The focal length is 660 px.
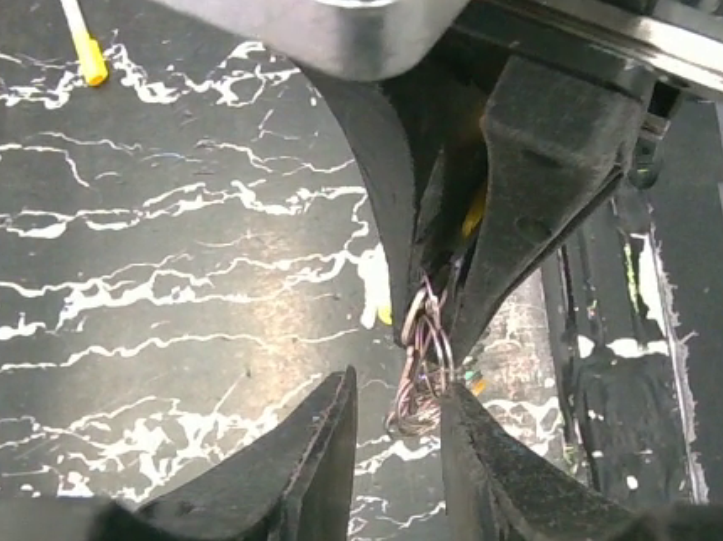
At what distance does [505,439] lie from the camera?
4.01 inches

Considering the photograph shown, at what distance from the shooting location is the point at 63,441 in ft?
1.42

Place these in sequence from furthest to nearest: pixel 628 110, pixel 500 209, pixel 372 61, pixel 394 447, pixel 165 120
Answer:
1. pixel 165 120
2. pixel 394 447
3. pixel 500 209
4. pixel 628 110
5. pixel 372 61

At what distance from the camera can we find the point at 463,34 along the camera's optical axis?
0.10 metres

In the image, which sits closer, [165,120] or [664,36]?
[664,36]

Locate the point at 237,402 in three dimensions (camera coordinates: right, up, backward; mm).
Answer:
(-81, -87, -435)

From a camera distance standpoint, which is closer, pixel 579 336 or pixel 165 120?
pixel 579 336

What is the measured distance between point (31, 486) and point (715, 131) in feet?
1.75

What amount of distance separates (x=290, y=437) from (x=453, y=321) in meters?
0.08

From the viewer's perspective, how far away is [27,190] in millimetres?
478

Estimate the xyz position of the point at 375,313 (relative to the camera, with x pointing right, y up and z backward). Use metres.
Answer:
(0.010, -0.029, -0.448)

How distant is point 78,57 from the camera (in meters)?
0.50

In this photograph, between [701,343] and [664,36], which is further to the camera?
[701,343]

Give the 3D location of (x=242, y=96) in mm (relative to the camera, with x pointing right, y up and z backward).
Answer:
(-86, 126, -493)

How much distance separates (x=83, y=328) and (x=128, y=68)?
0.20m

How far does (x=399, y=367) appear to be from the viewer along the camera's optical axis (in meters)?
0.44

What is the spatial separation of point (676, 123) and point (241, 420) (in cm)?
37.6

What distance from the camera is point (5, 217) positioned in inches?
18.63

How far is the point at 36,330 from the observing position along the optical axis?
452mm

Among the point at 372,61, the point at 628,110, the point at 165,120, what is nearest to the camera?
the point at 372,61

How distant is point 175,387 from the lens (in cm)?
43.9

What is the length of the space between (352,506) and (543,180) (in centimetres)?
34.4

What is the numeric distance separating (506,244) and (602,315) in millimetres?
329
